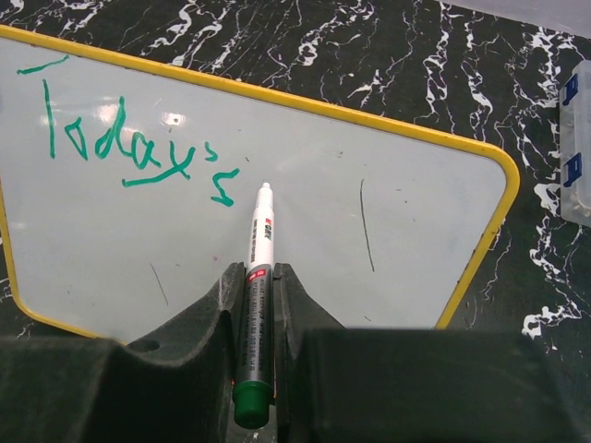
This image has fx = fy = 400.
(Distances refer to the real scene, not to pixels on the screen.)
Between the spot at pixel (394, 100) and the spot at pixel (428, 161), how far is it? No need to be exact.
It comes to 30 centimetres.
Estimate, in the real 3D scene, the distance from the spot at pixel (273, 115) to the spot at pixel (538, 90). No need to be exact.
About 44 centimetres, straight-line.
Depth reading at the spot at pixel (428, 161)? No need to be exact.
The depth is 19 centimetres.
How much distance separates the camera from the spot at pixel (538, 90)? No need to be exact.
I'd say 50 centimetres.
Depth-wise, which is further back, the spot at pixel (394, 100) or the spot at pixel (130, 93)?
The spot at pixel (394, 100) is the farther one.
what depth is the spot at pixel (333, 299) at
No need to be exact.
24 centimetres.
